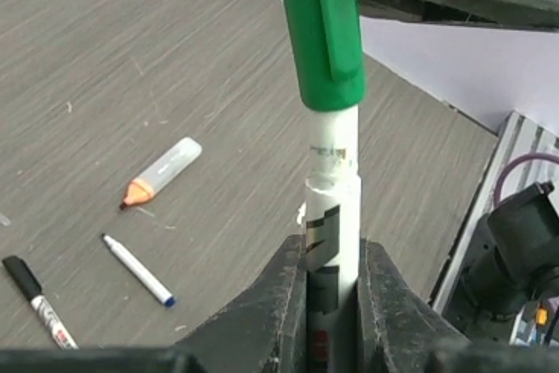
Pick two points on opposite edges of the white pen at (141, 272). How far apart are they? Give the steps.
True size ≈ 8.6 cm
Endpoints: (103, 234), (173, 304)
Size in the image = √((173 − 103)² + (304 − 234)²) = 99 px
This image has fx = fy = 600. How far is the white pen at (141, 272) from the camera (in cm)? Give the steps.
Distance = focal length × true size ÷ size in the image = 600 × 8.6 ÷ 99 = 52.1 cm
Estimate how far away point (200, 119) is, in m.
0.62
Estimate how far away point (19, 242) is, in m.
0.48
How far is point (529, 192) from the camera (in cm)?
51.3
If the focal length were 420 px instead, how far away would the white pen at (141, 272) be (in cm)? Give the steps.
Distance = focal length × true size ÷ size in the image = 420 × 8.6 ÷ 99 = 36.5 cm
